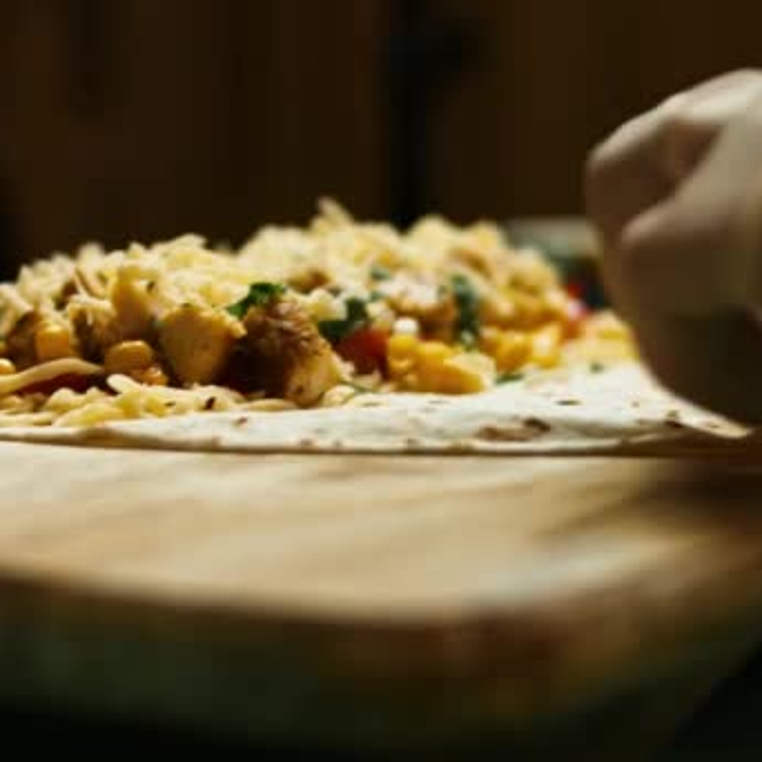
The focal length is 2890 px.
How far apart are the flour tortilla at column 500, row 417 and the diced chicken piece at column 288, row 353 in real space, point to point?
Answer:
72 mm
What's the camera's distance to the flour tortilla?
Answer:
707 mm
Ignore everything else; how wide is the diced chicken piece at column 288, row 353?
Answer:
21 mm
